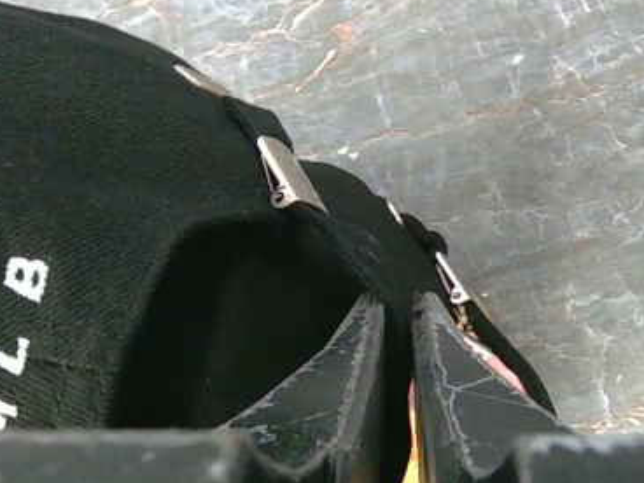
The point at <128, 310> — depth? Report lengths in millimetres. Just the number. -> 114
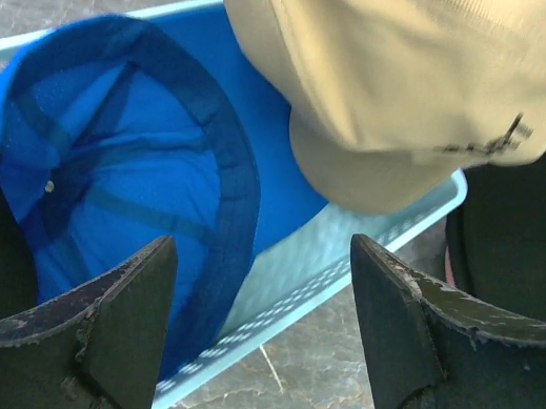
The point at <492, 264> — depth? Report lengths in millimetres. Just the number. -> 262
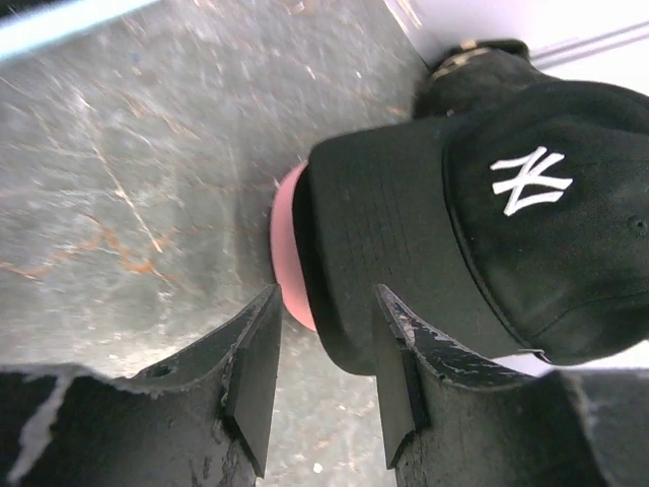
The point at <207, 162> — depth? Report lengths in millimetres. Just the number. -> 247
